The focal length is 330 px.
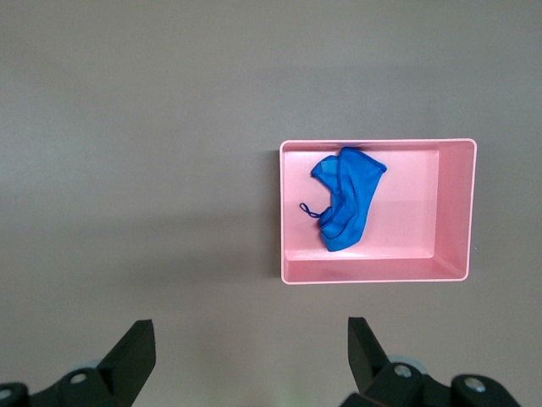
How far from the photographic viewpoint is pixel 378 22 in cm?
59.7

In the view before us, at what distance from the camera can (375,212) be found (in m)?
0.641

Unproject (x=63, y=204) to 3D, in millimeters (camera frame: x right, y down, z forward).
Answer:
(-413, 0, 640)

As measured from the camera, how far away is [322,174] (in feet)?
2.018

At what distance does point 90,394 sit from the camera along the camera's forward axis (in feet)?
0.313

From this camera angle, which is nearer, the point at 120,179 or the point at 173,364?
the point at 120,179

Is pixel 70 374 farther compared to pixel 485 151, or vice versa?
pixel 485 151

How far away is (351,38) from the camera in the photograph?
1.970 feet

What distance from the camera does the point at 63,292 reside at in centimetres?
66.4

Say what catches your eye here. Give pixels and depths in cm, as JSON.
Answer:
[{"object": "cloth", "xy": [347, 199], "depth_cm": 60.3}, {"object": "tub", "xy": [376, 279], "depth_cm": 57.0}]

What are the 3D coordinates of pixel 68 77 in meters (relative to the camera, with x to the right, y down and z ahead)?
(-0.384, -0.238, 0.608)

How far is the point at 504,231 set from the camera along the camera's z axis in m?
0.649

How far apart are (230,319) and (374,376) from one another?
59.9 cm

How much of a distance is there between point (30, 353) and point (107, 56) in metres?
0.625

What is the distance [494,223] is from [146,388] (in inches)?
31.36

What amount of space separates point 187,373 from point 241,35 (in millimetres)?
685

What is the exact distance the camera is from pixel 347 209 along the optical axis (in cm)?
60.3
